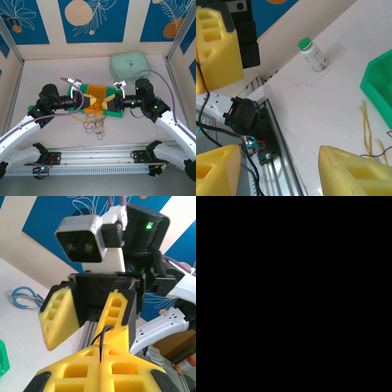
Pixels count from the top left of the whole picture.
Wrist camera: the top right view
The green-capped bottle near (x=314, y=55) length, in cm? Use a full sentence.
The longest measurement of the green-capped bottle near (x=314, y=55) is around 11.4 cm.
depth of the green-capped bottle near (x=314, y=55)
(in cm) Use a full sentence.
Relative to the camera, the green-capped bottle near (x=314, y=55) sits at a depth of 51.9 cm.
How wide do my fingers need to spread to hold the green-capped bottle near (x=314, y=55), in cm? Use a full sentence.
From the image, the width of the green-capped bottle near (x=314, y=55) is estimated at 4.7 cm.
